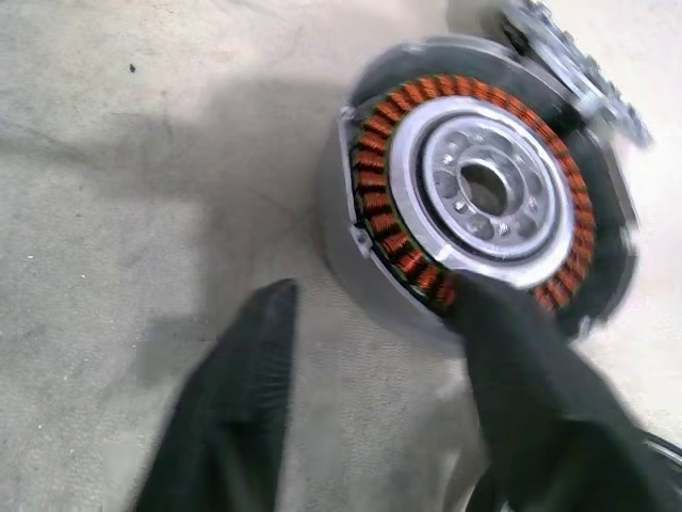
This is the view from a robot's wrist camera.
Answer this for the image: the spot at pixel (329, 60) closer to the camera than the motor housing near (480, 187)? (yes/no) no
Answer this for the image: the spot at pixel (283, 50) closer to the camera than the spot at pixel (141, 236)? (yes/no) no
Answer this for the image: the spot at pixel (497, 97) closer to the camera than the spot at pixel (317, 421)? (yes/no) no
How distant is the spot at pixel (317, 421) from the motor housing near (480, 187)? 78 millimeters
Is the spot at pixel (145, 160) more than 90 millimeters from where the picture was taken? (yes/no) yes
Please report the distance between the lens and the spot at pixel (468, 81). 123 millimeters
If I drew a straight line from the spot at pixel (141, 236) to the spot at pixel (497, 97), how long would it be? 109 millimeters
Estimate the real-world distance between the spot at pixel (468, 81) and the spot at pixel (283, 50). 62 millimeters
